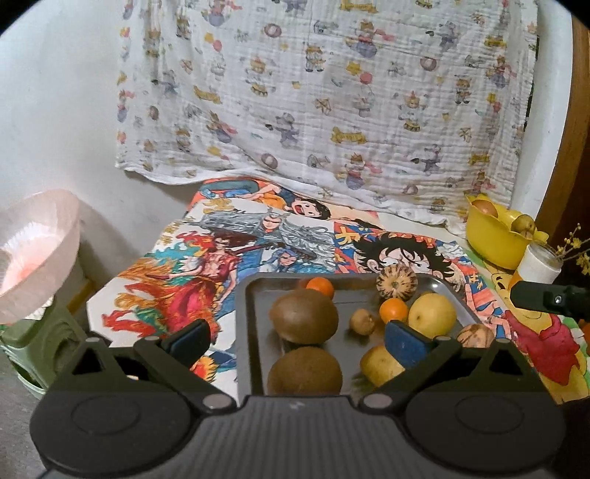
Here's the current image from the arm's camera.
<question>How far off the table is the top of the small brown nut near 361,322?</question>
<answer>3.1 cm.</answer>
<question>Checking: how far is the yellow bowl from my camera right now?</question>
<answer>43.5 cm.</answer>
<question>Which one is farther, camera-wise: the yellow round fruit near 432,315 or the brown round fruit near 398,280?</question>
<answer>The brown round fruit.</answer>
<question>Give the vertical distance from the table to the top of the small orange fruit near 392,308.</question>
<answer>3.9 cm.</answer>
